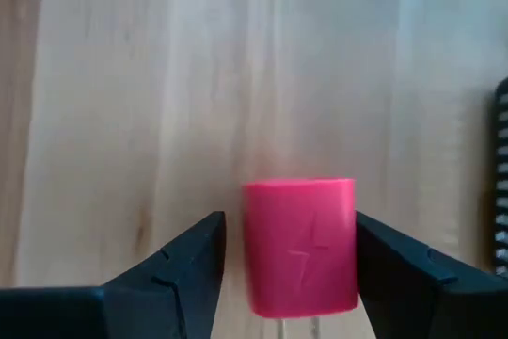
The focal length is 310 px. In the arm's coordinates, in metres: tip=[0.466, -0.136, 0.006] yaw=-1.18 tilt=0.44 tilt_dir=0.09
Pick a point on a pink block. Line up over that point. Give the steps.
Pink block: at (301, 246)
Spot straight below the gripper: (290, 221)
Error right in the image ≈ -0.002 m
Error up in the image ≈ -0.003 m
Image right, in the arm's axes = (cos(yaw), sin(yaw)) = (cos(-1.18), sin(-1.18)) = (0.381, -0.925)
Image up, in the arm's axes = (-sin(yaw), cos(yaw)) = (0.925, 0.381)
Move = error right · image right + error up · image up = -0.002 · (0.381, -0.925) + (-0.003) · (0.925, 0.381) = (-0.004, 0.001) m
Goal = tip + move = (0.466, -0.136) + (-0.004, 0.001) = (0.462, -0.135) m
Distance to move = √((-0.004)² + 0.001²) = 0.004 m
Lined up before moving (within 0.02 m)? 0.004 < 0.02, so yes
